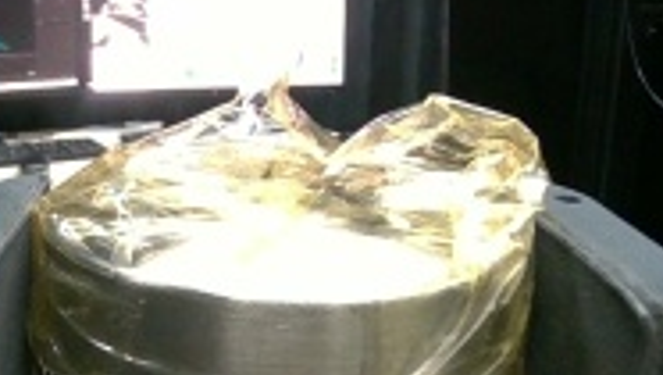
Camera-to-surface at (x=493, y=333) range?
a) 6.9 inches b) 3.2 inches
b
Camera-to-surface at (x=215, y=30) range?
a) 162.4 inches b) 78.5 inches
b
Camera-to-jar at (x=283, y=294) range?
a) 1.3 inches b) 6.0 inches c) 0.6 inches d) 2.7 inches
d
